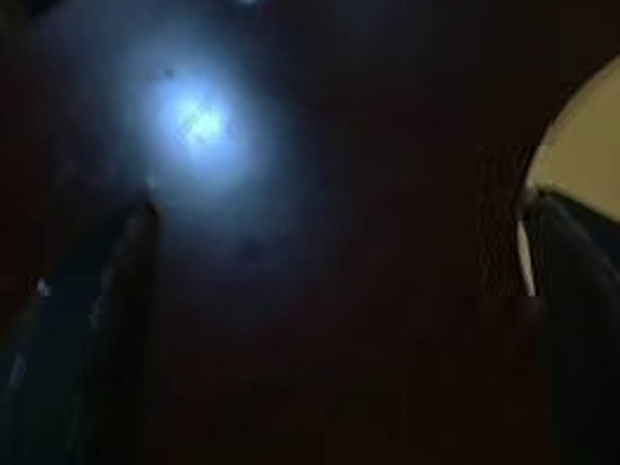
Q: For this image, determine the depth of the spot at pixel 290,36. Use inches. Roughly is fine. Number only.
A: 18
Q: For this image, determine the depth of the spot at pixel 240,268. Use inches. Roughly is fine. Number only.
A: 15
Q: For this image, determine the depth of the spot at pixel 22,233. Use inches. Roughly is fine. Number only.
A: 17
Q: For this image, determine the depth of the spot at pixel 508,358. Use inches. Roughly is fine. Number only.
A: 13
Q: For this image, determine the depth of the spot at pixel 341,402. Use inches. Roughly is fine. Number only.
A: 13
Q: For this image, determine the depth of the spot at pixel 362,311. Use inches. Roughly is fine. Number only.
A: 14
